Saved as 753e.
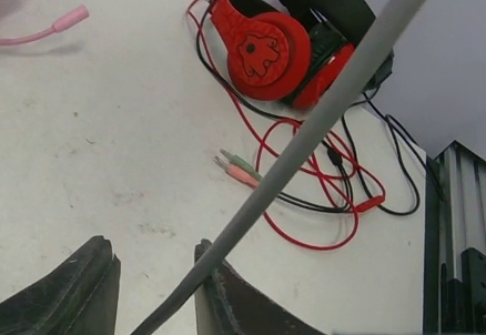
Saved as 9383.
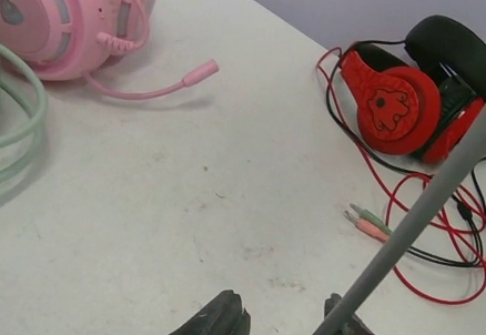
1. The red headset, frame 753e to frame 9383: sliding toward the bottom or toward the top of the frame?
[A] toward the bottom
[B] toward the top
[A]
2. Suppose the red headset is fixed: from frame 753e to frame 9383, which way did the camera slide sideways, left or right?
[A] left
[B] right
[A]
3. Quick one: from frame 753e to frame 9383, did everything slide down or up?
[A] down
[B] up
[A]
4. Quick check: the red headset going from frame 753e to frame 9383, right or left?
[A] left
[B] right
[B]
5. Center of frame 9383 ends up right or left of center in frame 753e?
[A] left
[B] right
[A]
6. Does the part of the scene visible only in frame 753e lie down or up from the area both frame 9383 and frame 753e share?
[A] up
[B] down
[B]
